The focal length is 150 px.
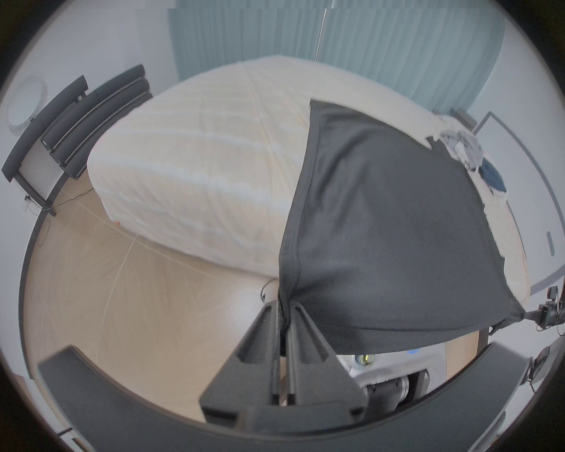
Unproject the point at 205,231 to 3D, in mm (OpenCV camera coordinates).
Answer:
(-111, 8, 212)

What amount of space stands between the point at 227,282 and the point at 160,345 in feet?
1.175

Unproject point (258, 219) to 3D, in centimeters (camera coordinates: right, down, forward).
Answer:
(-2.6, -0.7, 17.2)

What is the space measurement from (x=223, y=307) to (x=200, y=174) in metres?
0.468

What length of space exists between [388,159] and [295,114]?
0.193m

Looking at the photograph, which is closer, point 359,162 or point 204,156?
point 204,156

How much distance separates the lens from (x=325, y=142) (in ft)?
0.699

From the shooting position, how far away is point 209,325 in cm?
43.8

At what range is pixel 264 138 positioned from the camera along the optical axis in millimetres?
205

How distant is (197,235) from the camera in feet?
0.757

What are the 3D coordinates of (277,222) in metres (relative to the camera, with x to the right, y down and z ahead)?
(-0.004, -0.004, 0.170)

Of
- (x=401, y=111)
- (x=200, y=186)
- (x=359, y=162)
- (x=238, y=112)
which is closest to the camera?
(x=200, y=186)

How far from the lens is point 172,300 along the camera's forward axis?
0.455 meters

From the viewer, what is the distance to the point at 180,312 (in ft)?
1.452

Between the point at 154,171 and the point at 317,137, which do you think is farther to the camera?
the point at 317,137

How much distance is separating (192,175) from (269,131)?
132 millimetres

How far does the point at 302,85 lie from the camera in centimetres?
36.1

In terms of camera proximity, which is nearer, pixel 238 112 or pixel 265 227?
pixel 265 227

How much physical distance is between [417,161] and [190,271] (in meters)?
0.750

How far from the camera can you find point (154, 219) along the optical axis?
0.778 feet

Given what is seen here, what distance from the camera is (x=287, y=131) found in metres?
0.221

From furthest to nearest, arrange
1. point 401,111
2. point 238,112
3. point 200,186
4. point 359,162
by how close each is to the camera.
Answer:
point 401,111 > point 238,112 > point 359,162 > point 200,186

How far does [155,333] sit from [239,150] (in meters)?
0.662
